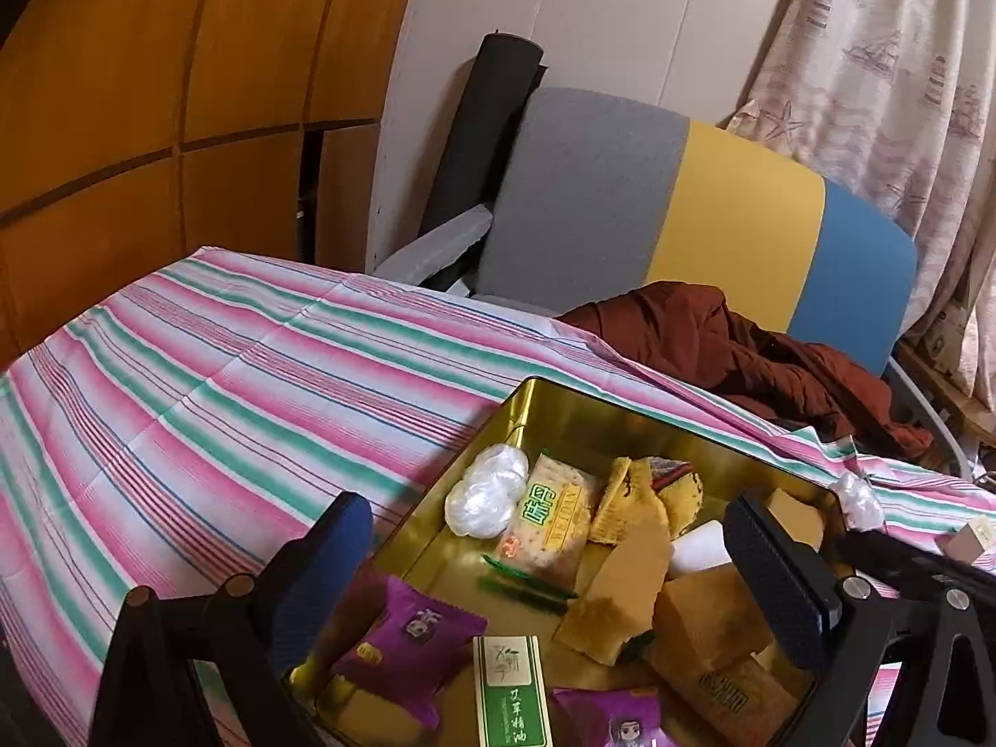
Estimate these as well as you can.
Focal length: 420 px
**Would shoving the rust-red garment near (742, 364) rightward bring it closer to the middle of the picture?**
no

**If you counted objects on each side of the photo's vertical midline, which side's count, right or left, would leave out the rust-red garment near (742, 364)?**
left

